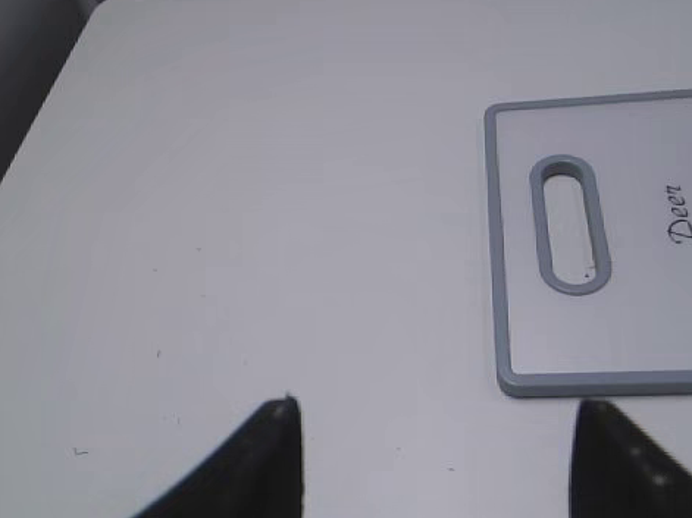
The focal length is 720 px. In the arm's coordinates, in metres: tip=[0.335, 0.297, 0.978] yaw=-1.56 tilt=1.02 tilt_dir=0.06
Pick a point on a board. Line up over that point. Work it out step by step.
Board: pixel (503, 254)
Spot straight below the gripper: below the image
Error right in the image ≈ 0.026 m
Error up in the image ≈ 0.215 m
Image right, in the arm's axes = (cos(yaw), sin(yaw)) = (cos(-1.56), sin(-1.56)) = (0.011, -1.000)
Image up, in the arm's axes = (-sin(yaw), cos(yaw)) = (1.000, 0.011)
Move = error right × image right + error up × image up = 0.026 × (0.011, -1.000) + 0.215 × (1.000, 0.011) = (0.215, -0.024) m
Goal = tip + move = (0.335, 0.297) + (0.215, -0.024) = (0.550, 0.273) m
Length of the move = √(0.215² + (-0.024)²) = 0.216 m
Lined up to begin with (within 0.02 m)? 0.216 ≥ 0.02, so no
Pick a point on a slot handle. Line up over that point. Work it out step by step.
Slot handle: pixel (570, 223)
Spot straight below the gripper: below the image
Error right in the image ≈ 0.068 m
Error up in the image ≈ 0.237 m
Image right, in the arm's axes = (cos(yaw), sin(yaw)) = (cos(-1.56), sin(-1.56)) = (0.011, -1.000)
Image up, in the arm's axes = (-sin(yaw), cos(yaw)) = (1.000, 0.011)
Move = error right × image right + error up × image up = 0.068 × (0.011, -1.000) + 0.237 × (1.000, 0.011) = (0.238, -0.065) m
Goal = tip + move = (0.335, 0.297) + (0.238, -0.065) = (0.573, 0.232) m
Length of the move = √(0.238² + (-0.065)²) = 0.247 m
Lined up to begin with (within 0.02 m)? 0.247 ≥ 0.02, so no
